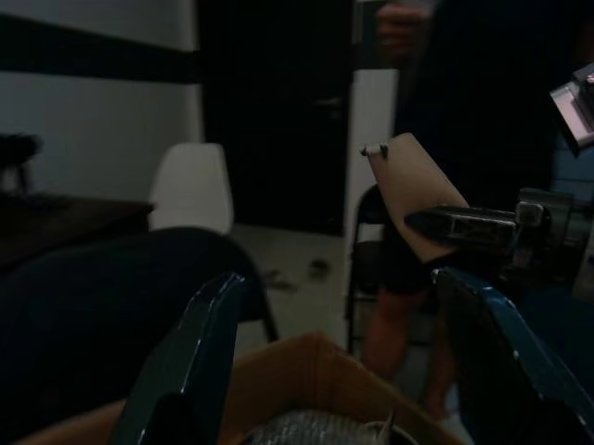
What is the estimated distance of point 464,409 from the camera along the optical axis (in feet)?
0.285

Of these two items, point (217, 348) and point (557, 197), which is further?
point (557, 197)

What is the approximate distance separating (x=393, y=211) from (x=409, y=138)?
5.8cm

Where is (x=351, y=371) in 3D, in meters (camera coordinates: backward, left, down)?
(-0.574, -0.073, 0.227)

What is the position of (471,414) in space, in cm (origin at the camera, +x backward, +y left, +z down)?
(-8.4, -3.7, 4.3)

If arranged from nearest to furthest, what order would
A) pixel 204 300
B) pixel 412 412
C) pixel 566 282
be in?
pixel 204 300 < pixel 566 282 < pixel 412 412

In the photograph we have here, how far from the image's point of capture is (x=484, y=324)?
82 mm

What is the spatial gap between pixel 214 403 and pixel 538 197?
0.742 feet

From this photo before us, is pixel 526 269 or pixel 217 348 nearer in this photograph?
pixel 217 348

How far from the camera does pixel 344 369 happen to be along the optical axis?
583mm

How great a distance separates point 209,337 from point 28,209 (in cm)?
100.2

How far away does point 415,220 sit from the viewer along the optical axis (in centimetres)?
27.2

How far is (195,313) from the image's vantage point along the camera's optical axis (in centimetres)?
8.4

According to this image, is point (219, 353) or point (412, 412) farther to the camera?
point (412, 412)

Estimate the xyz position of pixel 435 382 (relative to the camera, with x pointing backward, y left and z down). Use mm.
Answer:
(-1052, -370, 447)

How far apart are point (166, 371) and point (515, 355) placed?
0.214ft

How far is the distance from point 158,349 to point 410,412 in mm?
508

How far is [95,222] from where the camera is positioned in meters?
0.823

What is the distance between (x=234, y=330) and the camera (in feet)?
0.314

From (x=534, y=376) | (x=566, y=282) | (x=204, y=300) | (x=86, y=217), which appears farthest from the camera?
(x=86, y=217)

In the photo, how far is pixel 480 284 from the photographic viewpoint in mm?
90

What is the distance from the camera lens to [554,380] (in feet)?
0.217

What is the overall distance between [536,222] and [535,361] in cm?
18.1
